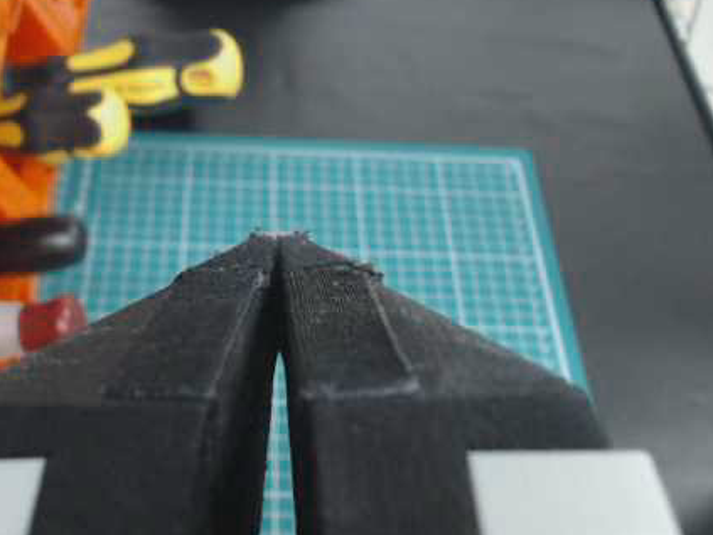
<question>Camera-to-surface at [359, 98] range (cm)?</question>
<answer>67.7 cm</answer>
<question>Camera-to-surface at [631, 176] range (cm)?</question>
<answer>66.0 cm</answer>
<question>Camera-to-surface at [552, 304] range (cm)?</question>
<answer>58.5 cm</answer>
